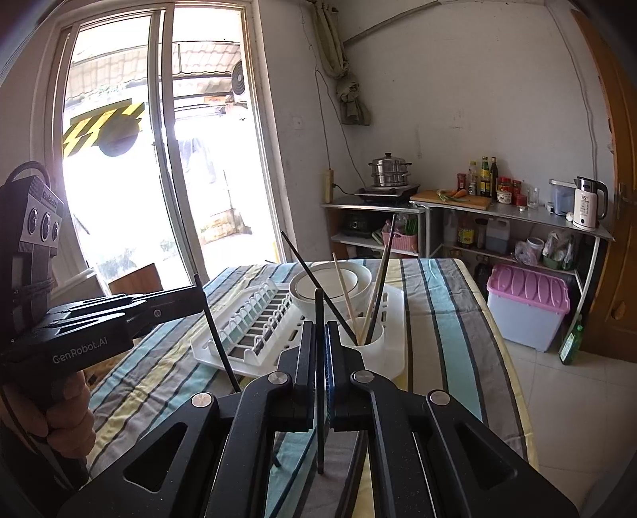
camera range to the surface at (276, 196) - 1.53 m
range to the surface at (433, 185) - 1.52 m
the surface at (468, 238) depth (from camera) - 1.34 m
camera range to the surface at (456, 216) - 1.36 m
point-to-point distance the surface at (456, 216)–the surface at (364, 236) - 0.66 m
